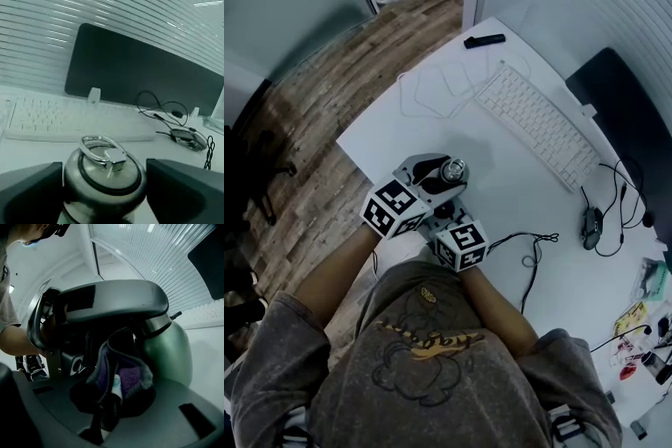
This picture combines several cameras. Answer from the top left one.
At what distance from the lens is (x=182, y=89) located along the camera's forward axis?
65.3cm

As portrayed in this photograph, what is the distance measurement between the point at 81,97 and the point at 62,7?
31.3 cm

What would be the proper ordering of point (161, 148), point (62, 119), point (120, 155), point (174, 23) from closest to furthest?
point (120, 155) < point (62, 119) < point (161, 148) < point (174, 23)

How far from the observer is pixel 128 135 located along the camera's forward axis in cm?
38.5

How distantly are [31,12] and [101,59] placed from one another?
10.97 inches

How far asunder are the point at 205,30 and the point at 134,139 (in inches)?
25.28

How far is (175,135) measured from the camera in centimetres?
45.8

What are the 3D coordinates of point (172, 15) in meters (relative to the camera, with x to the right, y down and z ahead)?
(0.254, -0.390, 0.526)

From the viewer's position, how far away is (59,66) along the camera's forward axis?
48.6cm

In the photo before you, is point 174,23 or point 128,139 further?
point 174,23

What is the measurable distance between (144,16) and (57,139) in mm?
515

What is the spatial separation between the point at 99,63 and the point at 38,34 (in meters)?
0.22

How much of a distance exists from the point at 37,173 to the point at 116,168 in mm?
52

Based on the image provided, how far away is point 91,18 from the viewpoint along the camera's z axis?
44.7cm

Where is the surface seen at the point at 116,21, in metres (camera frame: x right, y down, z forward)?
(0.020, -0.319, 0.477)

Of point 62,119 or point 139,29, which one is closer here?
point 62,119

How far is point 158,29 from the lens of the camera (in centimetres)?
53.7

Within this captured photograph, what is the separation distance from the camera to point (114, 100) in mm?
567

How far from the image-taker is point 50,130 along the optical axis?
0.30 metres

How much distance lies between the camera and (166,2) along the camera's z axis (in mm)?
492

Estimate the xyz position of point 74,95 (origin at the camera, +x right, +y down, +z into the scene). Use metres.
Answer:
(-0.127, -0.057, 0.506)

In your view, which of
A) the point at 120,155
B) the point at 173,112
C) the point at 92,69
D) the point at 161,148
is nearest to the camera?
the point at 120,155

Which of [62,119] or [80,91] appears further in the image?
[80,91]
